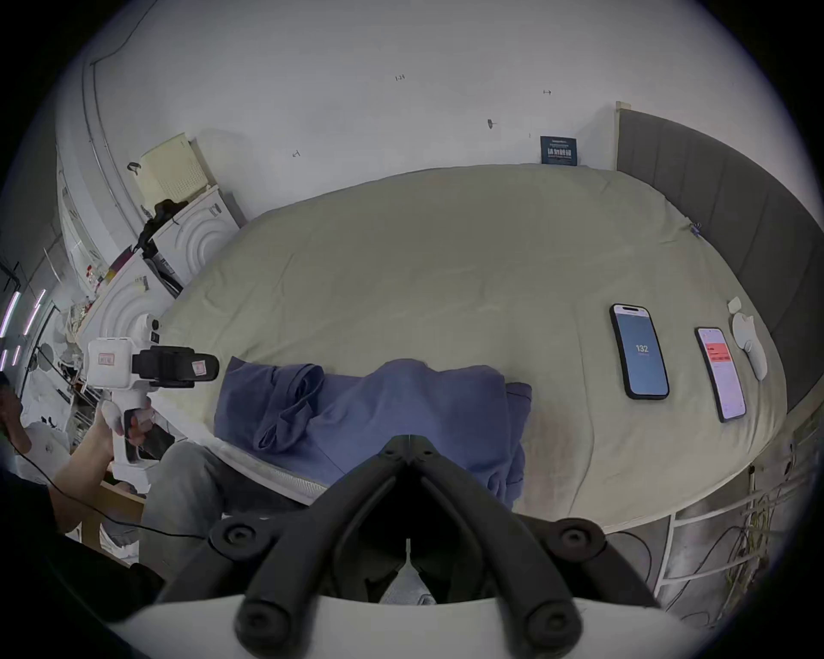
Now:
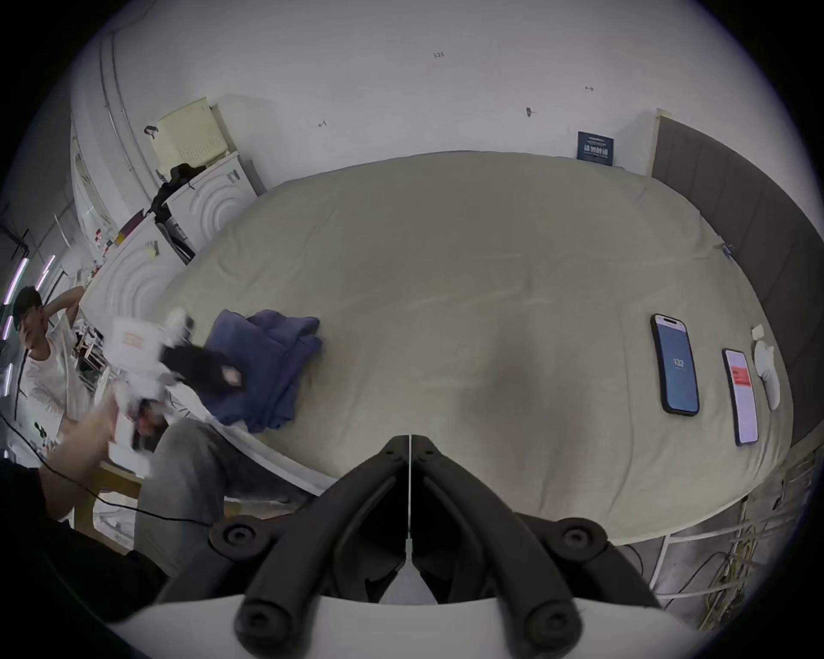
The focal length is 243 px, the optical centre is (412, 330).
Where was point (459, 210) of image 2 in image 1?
[423, 229]
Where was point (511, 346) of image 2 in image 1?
[467, 353]
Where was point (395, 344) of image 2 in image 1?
[363, 360]
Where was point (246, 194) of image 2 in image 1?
[228, 227]
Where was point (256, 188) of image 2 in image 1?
[238, 220]
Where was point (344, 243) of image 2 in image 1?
[318, 271]
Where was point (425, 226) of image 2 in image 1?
[391, 249]
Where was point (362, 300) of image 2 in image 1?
[333, 323]
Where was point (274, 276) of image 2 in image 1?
[257, 307]
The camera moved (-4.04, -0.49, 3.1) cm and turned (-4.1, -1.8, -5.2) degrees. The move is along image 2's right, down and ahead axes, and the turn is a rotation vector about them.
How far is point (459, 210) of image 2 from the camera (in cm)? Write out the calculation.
Match in image 1: (423, 229)
Lens distortion: too large to triangulate
Estimated depth ≈ 49.1 cm
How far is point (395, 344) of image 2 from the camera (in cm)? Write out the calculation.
Match in image 1: (363, 360)
Lens distortion: small
Without the rotation = (363, 360) rotated by (4.1, 1.8, 5.2) degrees = (369, 338)
Parallax in x = 369 - 395 = -26 px
Pixels from centre = 369 - 412 = -43 px
Depth = (focal length * move right - pixels from centre * move ahead) / parallax = (243 * (-4.04) - (-43) * 3.1) / (-26) = (-981.72 - (-133.3)) / (-26) = -848.42 / (-26) = 32.6 cm
